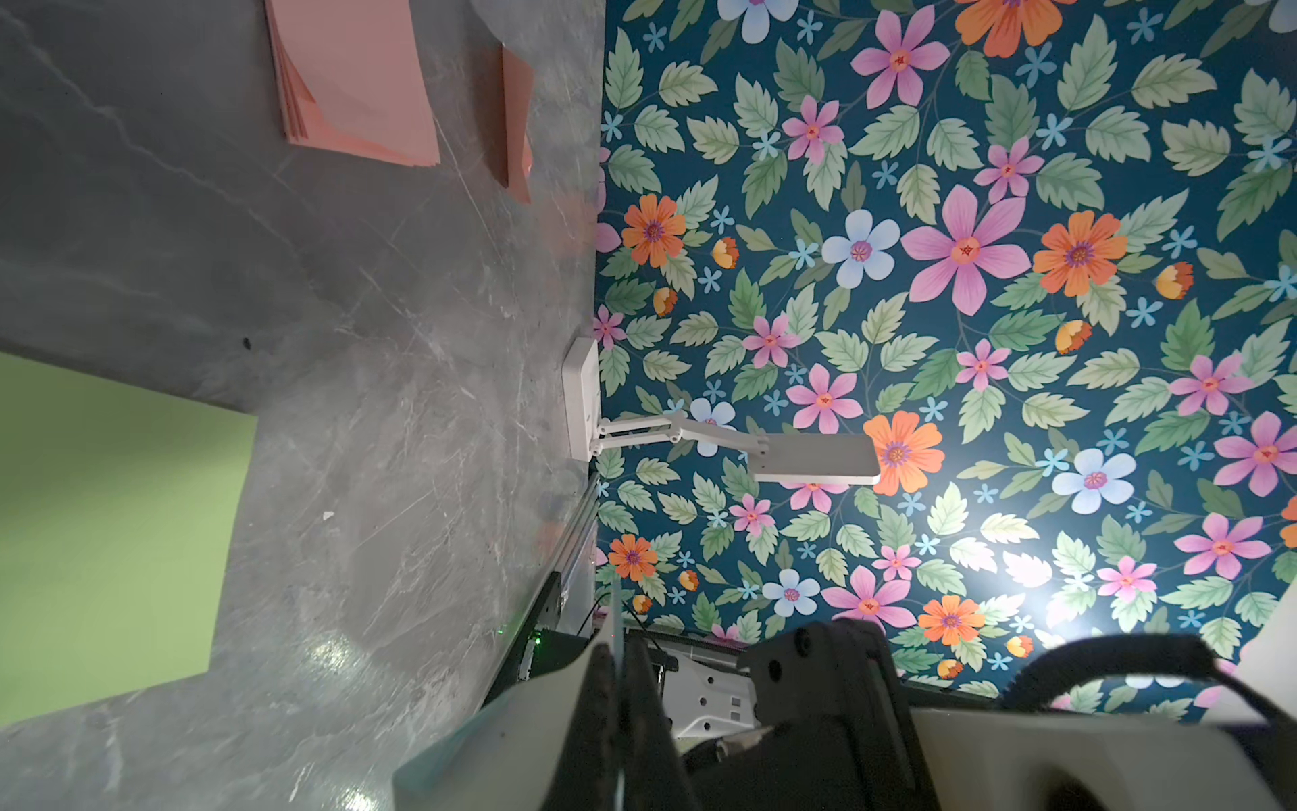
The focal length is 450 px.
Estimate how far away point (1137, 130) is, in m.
0.48
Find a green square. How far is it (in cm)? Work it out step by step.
Location: (123, 463)
Endpoints: (128, 386), (128, 692)
Span in pixels = 692 - 386 = 306 px
Physical span ≈ 8.4 cm
Depth = focal length · physical span / span in pixels = 450 · 8.4 / 306 = 12.4 cm
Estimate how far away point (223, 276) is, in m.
0.15
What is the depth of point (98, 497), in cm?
11.9
